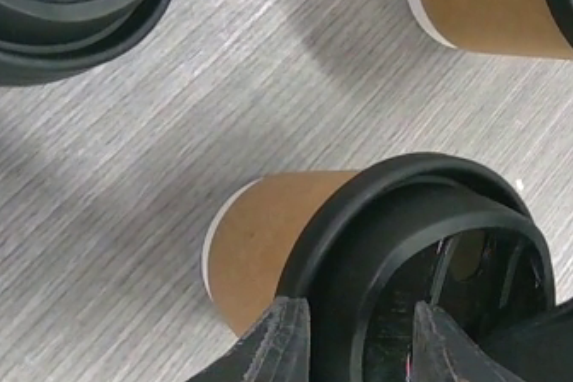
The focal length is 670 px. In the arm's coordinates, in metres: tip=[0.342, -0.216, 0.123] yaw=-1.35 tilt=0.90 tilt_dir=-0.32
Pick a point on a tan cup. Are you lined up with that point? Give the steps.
Tan cup: pixel (260, 222)
Where the gripper would land if it went straight down: (343, 306)
Error right in the picture ≈ 0.005 m (measured parallel to the ground, though from here the point appears left of the landing spot)
Error up in the picture ≈ 0.013 m
Picture right, in the arm's axes = (cos(yaw), sin(yaw)) = (cos(-1.35), sin(-1.35)) = (0.219, -0.976)
Picture up, in the arm's axes = (-sin(yaw), cos(yaw)) = (0.976, 0.219)
Move = error right × picture right + error up × picture up = 0.005 × (0.219, -0.976) + 0.013 × (0.976, 0.219) = (0.014, -0.002) m
Goal = tip + move = (0.342, -0.216) + (0.014, -0.002) = (0.356, -0.218) m
Length of the move = √(0.014² + (-0.002)²) = 0.014 m
Lined up (within 0.02 m)? 0.014 < 0.02, so yes
